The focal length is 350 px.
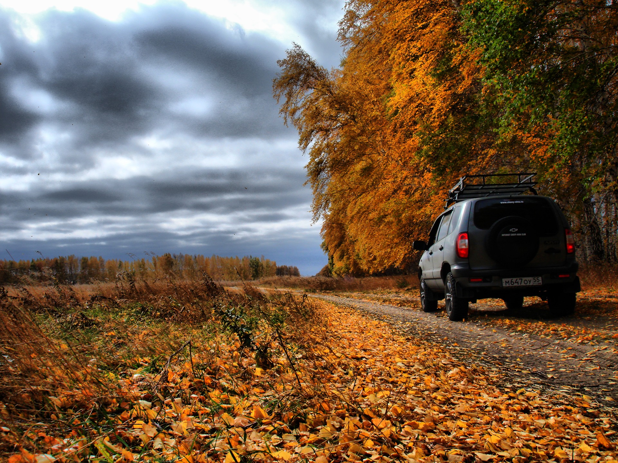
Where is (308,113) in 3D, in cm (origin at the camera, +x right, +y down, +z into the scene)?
(-1, -618, 1831)

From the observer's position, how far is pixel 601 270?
1097 centimetres

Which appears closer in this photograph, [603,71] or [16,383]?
[16,383]

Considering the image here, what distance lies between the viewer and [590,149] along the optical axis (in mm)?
7711

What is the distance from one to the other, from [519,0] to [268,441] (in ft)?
32.1

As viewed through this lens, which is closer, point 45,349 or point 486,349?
point 45,349

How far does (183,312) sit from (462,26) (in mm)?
11589

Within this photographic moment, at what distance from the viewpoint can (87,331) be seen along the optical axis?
5.35 metres

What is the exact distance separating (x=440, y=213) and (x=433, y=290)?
14.9 ft

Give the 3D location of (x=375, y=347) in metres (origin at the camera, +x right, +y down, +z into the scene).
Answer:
(0.90, 1.55, 4.71)

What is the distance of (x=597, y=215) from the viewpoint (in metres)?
11.5

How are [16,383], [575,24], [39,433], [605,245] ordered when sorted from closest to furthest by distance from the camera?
[39,433] → [16,383] → [575,24] → [605,245]

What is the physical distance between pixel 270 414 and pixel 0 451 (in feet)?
4.98

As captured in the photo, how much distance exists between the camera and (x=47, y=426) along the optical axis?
7.07 ft

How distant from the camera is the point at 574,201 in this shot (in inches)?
436

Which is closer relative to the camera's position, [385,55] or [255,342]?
[255,342]

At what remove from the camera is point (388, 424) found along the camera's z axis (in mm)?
2324

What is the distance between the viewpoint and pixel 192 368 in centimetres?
321

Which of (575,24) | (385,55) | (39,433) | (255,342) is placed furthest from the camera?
(385,55)

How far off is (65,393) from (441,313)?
25.5 ft

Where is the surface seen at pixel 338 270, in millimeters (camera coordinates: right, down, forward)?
(2489, 3314, 30016)

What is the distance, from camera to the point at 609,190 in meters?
9.85

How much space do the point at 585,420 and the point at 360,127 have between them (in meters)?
16.0
